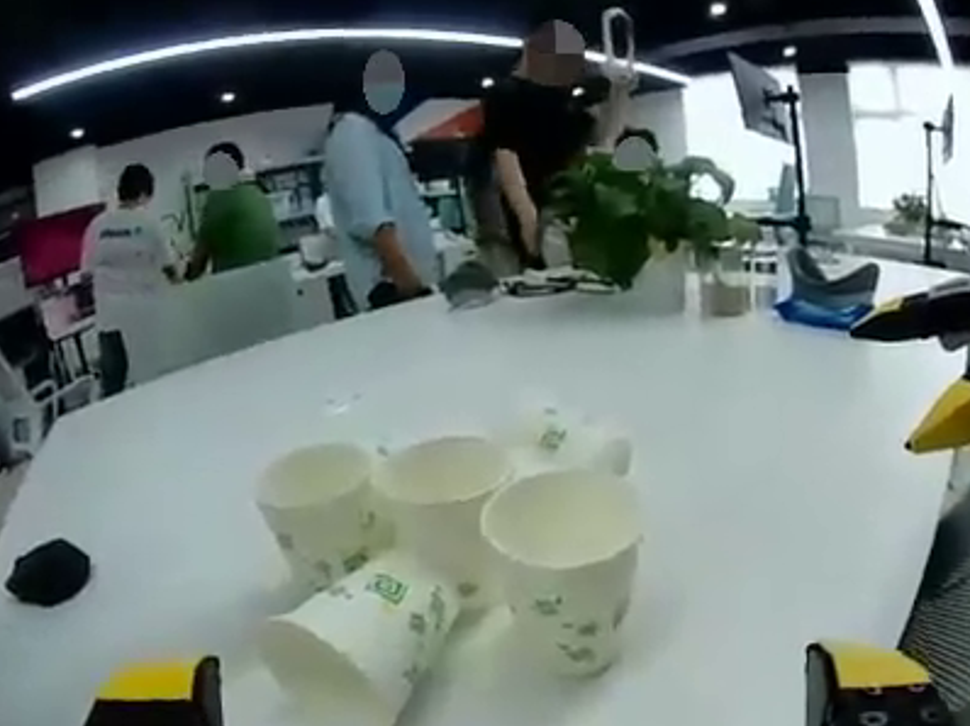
The blue cloth at [371, 188] sits, compared with the white paper cup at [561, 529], to the left in the photo.
With the curved light strip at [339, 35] as the reference, the white paper cup lies to the right in the picture.
The way the curved light strip must go, vertically in the frame, to land at the blue cloth at [371, 188] is down.
the on-screen vertical direction for getting the white paper cup to the curved light strip is up
the depth move for the curved light strip to reach the blue cloth at [371, 188], relative to the camera, is closer
In distance from the camera, the white paper cup compared with the curved light strip is closer.
